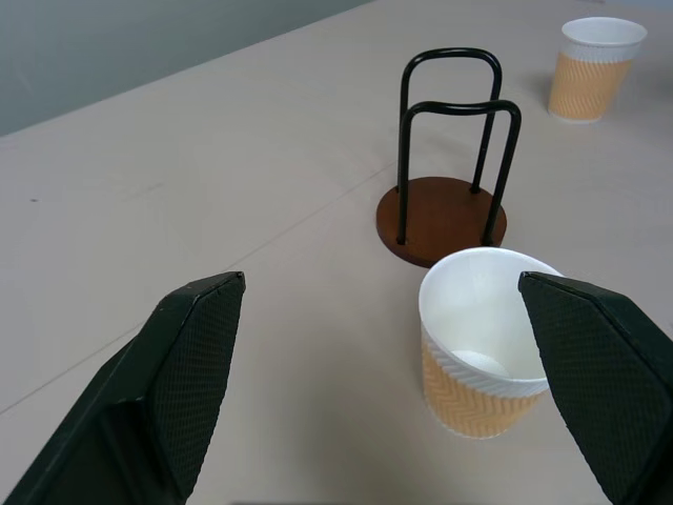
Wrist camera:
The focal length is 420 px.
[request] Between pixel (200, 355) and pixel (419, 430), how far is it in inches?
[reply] 7.6
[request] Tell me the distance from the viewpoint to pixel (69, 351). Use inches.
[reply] 11.6
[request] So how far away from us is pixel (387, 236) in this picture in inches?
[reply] 13.0
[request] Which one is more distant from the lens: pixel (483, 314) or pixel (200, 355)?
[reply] pixel (483, 314)
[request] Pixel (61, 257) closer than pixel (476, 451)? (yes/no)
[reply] no
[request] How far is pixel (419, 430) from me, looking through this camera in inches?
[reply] 9.2
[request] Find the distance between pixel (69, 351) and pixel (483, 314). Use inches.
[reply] 11.2
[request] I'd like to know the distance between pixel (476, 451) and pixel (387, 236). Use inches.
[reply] 6.5
